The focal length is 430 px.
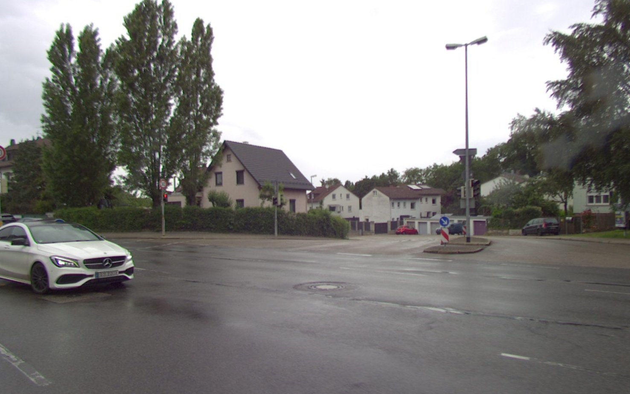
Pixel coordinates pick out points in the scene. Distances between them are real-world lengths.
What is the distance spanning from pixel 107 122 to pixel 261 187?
1280 cm

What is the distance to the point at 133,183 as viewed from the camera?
1177 inches

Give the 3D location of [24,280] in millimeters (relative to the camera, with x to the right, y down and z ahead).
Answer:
(-5966, 1667, 8684)

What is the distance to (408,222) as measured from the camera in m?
72.4

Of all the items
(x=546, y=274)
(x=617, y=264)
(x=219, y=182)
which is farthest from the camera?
(x=219, y=182)

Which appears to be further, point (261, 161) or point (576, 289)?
point (261, 161)

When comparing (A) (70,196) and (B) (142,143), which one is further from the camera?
(A) (70,196)

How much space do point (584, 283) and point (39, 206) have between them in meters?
38.1

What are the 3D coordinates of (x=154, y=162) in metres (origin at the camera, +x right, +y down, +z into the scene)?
(-11.43, -2.37, 30.37)

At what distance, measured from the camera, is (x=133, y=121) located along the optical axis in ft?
101

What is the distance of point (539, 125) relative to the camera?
29376 mm

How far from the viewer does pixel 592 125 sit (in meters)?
27.4

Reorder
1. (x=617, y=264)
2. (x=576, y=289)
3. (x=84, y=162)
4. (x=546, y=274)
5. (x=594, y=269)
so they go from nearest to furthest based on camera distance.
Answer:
(x=576, y=289) < (x=546, y=274) < (x=594, y=269) < (x=617, y=264) < (x=84, y=162)

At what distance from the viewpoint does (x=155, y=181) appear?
3221 cm

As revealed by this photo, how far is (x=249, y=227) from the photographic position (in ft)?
104

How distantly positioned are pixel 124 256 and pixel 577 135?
2950 cm

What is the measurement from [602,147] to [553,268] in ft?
63.2

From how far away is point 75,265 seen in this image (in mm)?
8160

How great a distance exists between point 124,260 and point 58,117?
27.5m

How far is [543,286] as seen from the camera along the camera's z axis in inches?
350

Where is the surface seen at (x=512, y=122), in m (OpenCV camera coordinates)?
(13.48, -4.91, 29.39)

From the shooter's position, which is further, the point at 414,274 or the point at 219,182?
the point at 219,182

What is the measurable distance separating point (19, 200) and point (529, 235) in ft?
156
